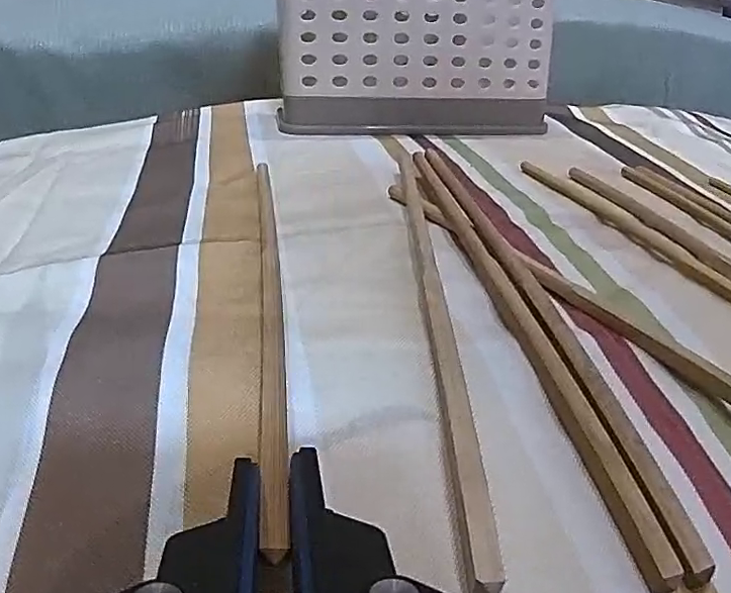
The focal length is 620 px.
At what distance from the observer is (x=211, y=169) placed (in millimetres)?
325

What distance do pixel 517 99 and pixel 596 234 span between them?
170mm

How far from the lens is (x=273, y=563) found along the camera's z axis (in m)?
0.117

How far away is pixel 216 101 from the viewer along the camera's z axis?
1.630ft

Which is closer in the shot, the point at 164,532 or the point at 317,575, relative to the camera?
the point at 317,575

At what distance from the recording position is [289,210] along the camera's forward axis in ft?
0.896

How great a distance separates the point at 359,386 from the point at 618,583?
86 millimetres

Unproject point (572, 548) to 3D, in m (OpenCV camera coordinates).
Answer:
(0.047, 0.054, 0.124)

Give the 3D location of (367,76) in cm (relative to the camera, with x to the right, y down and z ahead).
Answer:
(0.4, -13.7, 37.2)

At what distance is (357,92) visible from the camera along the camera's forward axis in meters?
0.377

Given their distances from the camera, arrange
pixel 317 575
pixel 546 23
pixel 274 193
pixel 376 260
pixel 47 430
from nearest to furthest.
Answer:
pixel 317 575 → pixel 47 430 → pixel 376 260 → pixel 274 193 → pixel 546 23

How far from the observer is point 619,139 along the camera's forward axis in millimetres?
415

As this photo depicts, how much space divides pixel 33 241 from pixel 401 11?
0.251 m

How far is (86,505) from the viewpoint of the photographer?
12.5 centimetres

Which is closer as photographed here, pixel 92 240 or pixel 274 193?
pixel 92 240

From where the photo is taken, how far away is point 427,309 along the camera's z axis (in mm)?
204

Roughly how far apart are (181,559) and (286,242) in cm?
16.8

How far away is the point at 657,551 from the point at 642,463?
0.028 m

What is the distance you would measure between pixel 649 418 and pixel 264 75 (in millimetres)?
435

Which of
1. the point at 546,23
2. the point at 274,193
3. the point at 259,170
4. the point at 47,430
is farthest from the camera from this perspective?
the point at 546,23

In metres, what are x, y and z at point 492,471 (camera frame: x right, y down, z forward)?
(0.031, 0.041, 0.143)

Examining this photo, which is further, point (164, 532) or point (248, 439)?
point (248, 439)

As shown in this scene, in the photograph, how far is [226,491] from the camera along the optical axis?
13.4 centimetres
